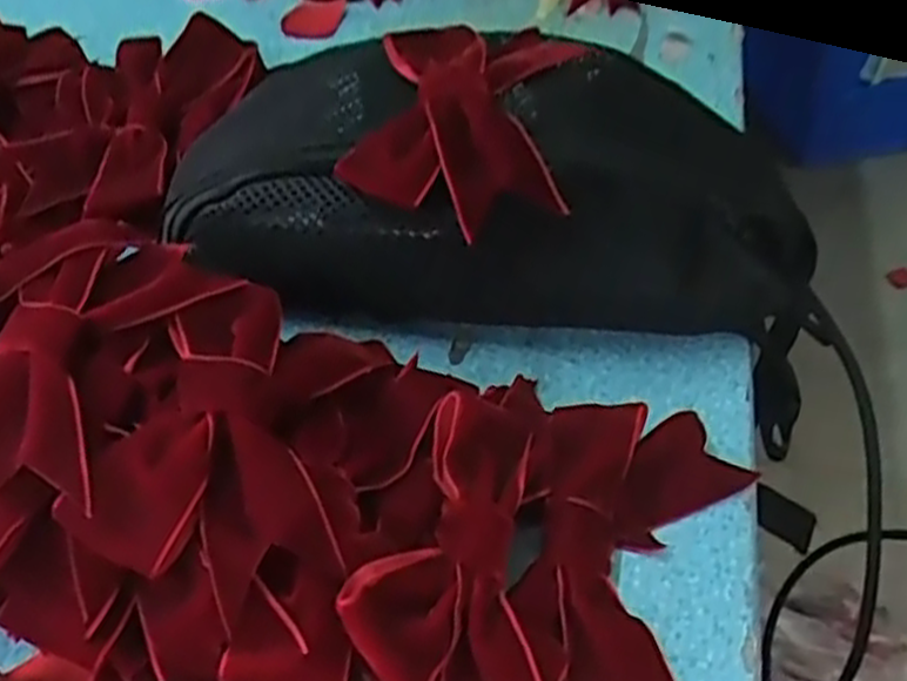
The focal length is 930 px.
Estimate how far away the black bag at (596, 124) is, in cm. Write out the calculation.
Endpoints: (165, 202), (815, 239)
True size ≈ 28.2 cm
Size in the image = √((815 - 165)² + (239 - 202)²) = 651 px
Distance = focal length · true size / size in the image = 930 · 28.2 / 651 = 40.3 cm
